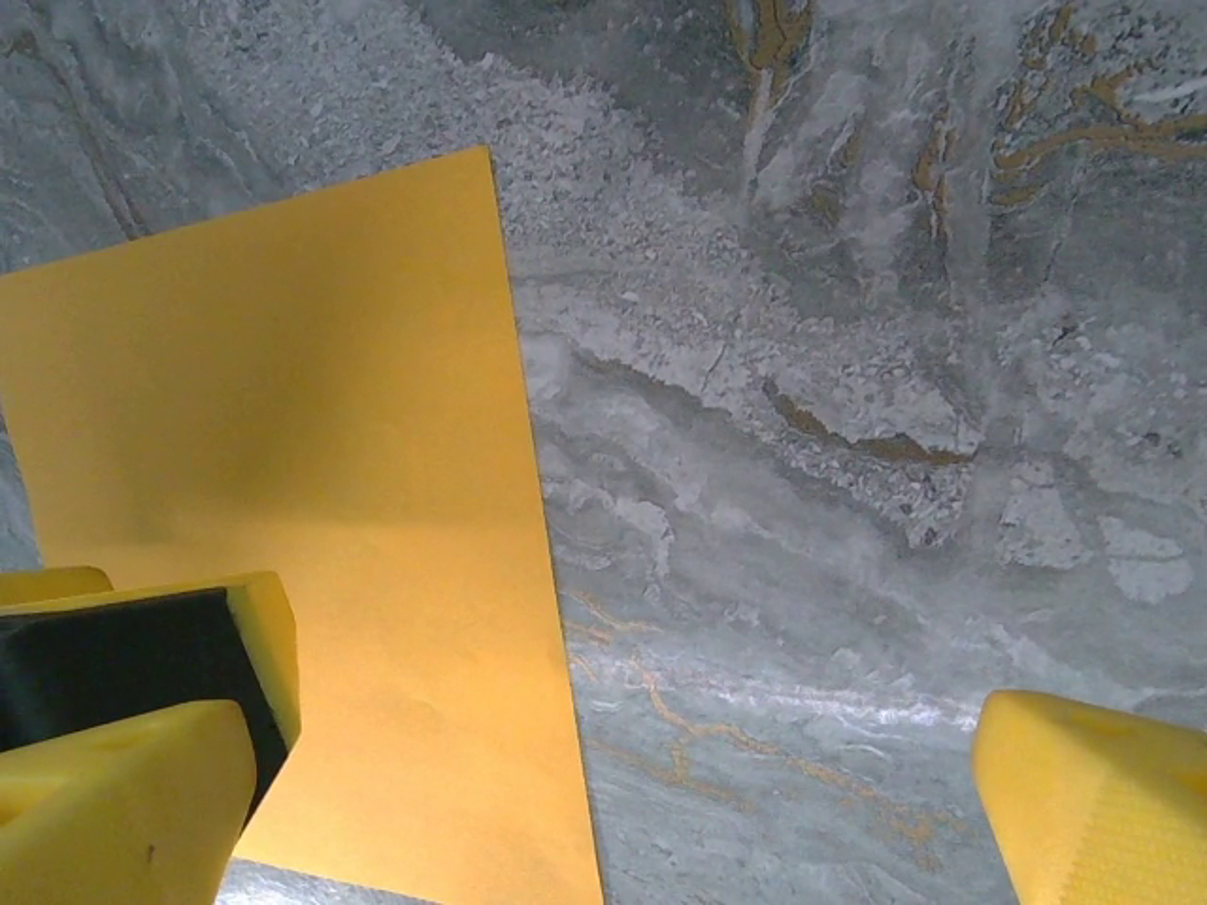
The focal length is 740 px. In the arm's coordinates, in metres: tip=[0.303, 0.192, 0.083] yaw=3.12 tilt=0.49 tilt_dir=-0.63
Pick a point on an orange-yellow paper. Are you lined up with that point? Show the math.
Orange-yellow paper: at (278, 387)
Where the gripper would land: (742, 570)
Gap right in the image: about -0.124 m
Gap up in the image: about 0.036 m
Image right, in the arm's axes = (cos(yaw), sin(yaw)) = (cos(3.12), sin(3.12)) = (-1.000, 0.022)
Image up, in the arm's axes = (-sin(yaw), cos(yaw)) = (-0.022, -1.000)
Move = gap right * image right + gap up * image up = -0.124 * (-1.000, 0.022) + 0.036 * (-0.022, -1.000) = (0.123, -0.039) m
Target = tip + move = (0.303, 0.192) + (0.123, -0.039) = (0.426, 0.153) m
Length of the move = sqrt(0.123^2 + (-0.039)^2) = 0.129 m
Lined up (within 0.02 m)? 0.129 >= 0.02, so no
